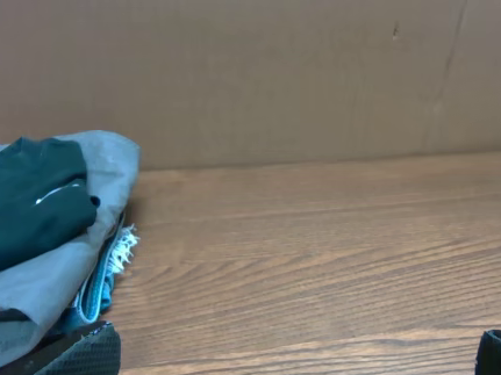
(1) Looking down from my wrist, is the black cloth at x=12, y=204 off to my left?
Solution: Yes
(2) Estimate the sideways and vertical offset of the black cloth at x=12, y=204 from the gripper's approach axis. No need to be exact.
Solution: It's 22 cm left and 5 cm down.
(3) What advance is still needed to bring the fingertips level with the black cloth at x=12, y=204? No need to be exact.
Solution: Around 19 cm to go.
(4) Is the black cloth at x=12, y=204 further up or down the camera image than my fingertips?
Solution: The black cloth at x=12, y=204 is further up in the camera image.
